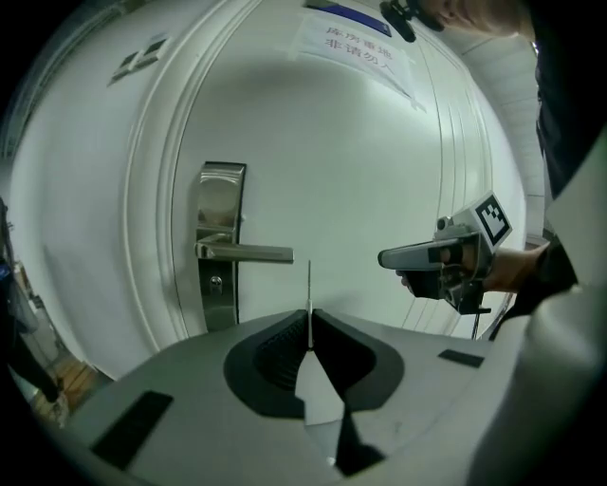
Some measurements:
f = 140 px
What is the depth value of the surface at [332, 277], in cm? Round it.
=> 27
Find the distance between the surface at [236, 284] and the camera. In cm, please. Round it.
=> 23
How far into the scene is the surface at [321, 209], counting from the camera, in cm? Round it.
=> 24
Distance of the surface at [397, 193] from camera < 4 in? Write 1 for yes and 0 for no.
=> 0
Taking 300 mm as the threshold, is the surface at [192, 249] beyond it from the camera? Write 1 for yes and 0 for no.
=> 0
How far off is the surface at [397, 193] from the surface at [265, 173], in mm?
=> 263
